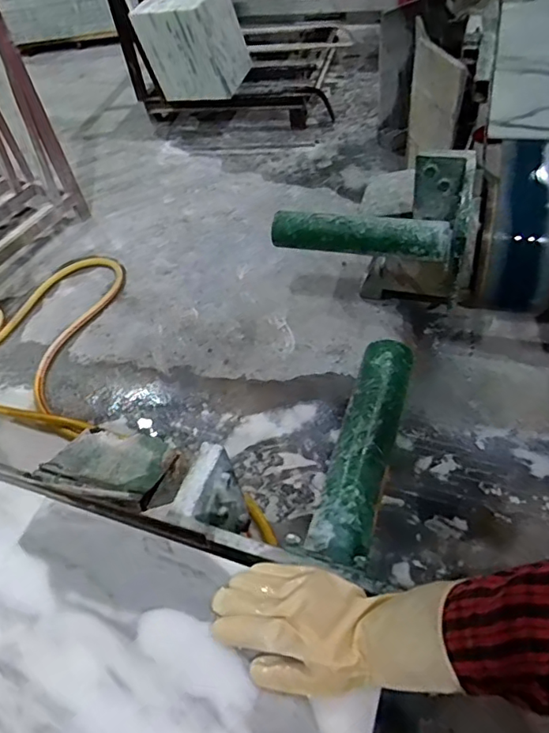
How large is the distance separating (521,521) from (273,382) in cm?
78.7

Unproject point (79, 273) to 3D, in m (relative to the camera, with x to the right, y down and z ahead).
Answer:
(-0.809, -0.387, 2.216)

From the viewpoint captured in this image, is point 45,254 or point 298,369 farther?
point 45,254

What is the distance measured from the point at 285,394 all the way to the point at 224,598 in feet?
3.735

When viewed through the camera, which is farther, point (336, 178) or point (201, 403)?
point (336, 178)

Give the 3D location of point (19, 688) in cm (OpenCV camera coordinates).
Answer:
(-26.6, 33.3, 59.4)

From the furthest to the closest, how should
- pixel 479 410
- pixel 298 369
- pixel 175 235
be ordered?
pixel 175 235 → pixel 298 369 → pixel 479 410

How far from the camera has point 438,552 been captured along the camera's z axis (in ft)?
4.592

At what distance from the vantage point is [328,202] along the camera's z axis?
7.435 feet

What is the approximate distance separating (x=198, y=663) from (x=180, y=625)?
0.141ft

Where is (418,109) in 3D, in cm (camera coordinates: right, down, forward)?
(49.0, -87.5, 180.6)

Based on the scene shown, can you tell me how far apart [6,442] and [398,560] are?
1209 millimetres

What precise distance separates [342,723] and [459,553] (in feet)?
3.108

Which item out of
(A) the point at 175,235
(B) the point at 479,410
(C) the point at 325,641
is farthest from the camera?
(A) the point at 175,235

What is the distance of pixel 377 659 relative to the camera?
0.514 metres

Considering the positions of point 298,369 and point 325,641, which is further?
point 298,369

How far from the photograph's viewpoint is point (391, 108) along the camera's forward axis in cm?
247.4

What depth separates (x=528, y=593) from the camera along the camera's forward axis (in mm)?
381

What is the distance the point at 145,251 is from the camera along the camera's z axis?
7.519 feet

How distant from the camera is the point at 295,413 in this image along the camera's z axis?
1699mm

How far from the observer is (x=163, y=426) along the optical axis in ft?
5.673

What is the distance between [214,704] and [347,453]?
38.6cm

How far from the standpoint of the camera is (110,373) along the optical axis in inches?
75.02
